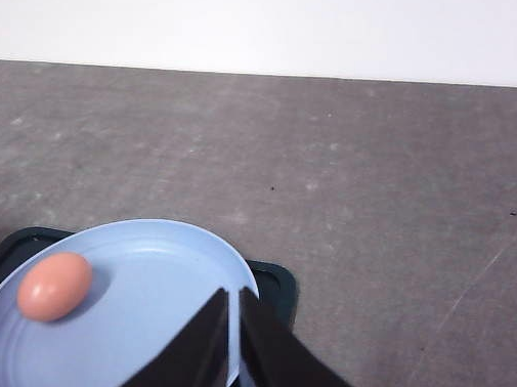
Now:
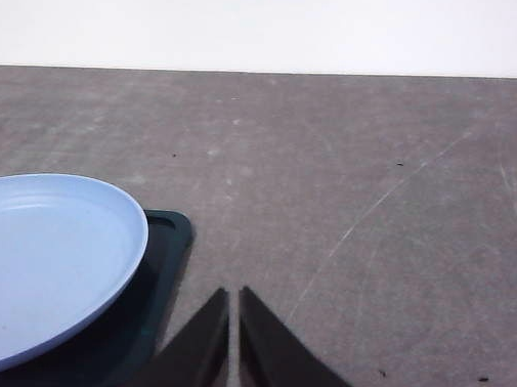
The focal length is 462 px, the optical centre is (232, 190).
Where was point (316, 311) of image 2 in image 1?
out of view
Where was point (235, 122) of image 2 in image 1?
[333, 147]
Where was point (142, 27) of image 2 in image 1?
[237, 32]
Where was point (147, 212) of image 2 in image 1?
[253, 266]
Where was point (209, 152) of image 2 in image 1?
[307, 185]
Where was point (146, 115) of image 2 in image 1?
[243, 134]
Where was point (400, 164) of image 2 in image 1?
[514, 213]
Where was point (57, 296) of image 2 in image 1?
hidden
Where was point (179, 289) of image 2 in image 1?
hidden
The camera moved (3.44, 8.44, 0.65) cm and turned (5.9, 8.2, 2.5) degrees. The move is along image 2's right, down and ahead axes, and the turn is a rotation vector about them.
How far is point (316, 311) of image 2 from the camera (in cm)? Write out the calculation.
Same point in image 1: out of view, so can't triangulate
Depth ~ 29.2 cm
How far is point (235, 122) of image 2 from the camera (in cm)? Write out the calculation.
Same point in image 1: (333, 147)
Lens distortion: small
With the camera's turn undone = (333, 147) rotated by (-5.9, -8.2, -2.5) degrees = (264, 192)
Disparity in y = 192 - 122 = 70 px
Pixels from centre = 192 - 190 = 2 px
Depth = (focal length * move down - pixels from centre * move ahead) / disparity = (462 * 8.44 - 2 * 0.65) / 70 = (3899.28 - 1.3) / 70 = 3897.98 / 70 = 55.7 cm
